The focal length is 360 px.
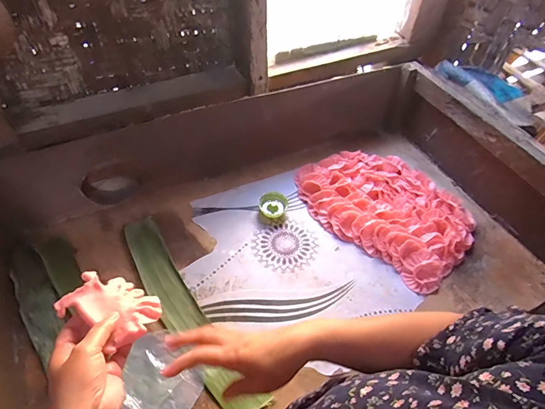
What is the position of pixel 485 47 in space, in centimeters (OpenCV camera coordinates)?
(51.0, -37.6, 87.4)

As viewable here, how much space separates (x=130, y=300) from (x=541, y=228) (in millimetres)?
708

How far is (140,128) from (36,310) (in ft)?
1.360

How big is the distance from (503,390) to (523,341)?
2.25 inches

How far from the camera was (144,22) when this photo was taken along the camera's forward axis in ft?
2.418

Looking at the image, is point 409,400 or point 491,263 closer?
point 409,400

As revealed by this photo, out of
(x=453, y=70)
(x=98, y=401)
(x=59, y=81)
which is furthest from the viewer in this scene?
(x=453, y=70)

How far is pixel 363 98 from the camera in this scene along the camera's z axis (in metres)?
0.903

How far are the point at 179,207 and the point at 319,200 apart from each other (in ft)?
0.999

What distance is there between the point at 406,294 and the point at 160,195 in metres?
0.553

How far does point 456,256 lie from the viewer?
70.9 centimetres

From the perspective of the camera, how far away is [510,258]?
2.349 ft

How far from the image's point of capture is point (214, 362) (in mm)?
371

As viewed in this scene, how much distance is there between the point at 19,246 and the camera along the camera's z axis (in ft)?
2.217

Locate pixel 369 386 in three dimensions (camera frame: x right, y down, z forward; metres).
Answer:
(0.083, 0.155, 0.312)

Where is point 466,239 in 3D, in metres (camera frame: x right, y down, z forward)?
(0.388, 0.071, 0.732)

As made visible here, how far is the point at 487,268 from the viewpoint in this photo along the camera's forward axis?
70.5cm

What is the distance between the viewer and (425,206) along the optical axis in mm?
772

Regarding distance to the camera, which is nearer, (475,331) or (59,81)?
(475,331)

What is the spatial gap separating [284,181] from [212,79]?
0.976ft

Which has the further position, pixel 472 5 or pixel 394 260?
pixel 472 5

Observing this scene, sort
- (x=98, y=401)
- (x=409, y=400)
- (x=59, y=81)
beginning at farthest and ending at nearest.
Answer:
(x=59, y=81) → (x=98, y=401) → (x=409, y=400)

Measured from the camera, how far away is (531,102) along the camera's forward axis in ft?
2.818
